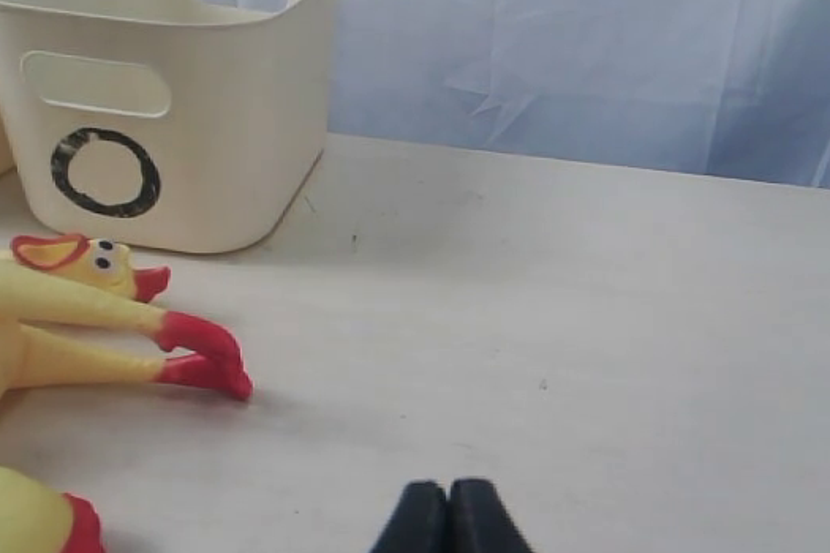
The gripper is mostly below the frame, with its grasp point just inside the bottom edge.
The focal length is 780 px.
> Say whether the small rubber chicken at x=19, y=536 is less than 10cm from the pincer tips. (yes/no)
No
